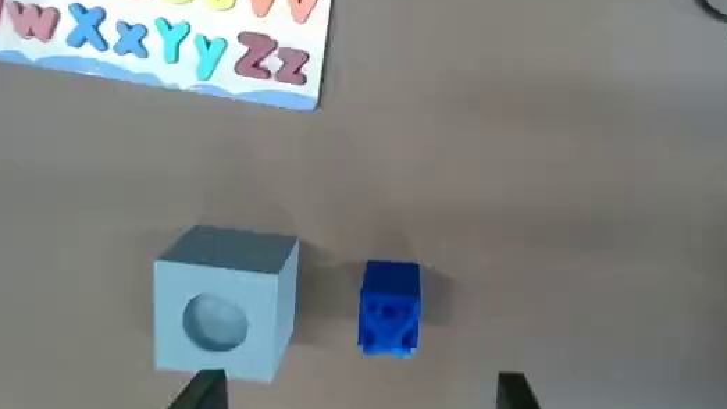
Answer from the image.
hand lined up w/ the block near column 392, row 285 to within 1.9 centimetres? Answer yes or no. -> no
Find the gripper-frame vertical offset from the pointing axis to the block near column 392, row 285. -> 4.1 centimetres down
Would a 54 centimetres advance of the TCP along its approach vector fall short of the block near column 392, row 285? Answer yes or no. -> no
